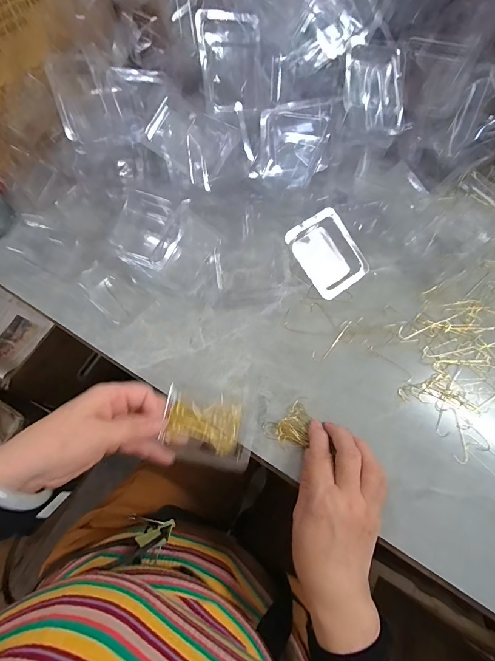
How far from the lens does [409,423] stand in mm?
357

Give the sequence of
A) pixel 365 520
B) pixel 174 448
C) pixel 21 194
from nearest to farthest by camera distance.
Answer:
pixel 365 520 → pixel 174 448 → pixel 21 194

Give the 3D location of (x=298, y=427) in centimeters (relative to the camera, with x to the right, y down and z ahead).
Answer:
(5.2, 10.0, 34.8)

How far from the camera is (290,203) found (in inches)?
18.15

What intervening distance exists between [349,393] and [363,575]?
16.3cm

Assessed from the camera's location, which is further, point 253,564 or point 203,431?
point 253,564

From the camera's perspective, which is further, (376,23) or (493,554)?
(376,23)

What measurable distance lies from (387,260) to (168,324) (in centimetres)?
28.9

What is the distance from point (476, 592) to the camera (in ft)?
0.99

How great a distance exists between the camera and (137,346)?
1.268ft

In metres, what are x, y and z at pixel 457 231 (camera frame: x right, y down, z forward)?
(0.284, -0.133, 0.457)

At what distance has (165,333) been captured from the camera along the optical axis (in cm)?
39.6

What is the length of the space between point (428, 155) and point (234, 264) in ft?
1.02

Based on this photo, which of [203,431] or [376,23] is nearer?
[203,431]

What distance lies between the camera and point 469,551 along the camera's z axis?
314mm

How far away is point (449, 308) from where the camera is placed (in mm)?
411

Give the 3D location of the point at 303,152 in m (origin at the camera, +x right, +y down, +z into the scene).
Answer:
(0.071, -0.229, 0.435)

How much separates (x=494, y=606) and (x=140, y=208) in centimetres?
55.4

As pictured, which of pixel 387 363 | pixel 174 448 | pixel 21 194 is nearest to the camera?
pixel 174 448

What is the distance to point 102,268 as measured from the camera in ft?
1.39

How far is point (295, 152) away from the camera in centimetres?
43.5

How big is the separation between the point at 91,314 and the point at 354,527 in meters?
0.35

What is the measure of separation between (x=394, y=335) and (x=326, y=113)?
286 millimetres
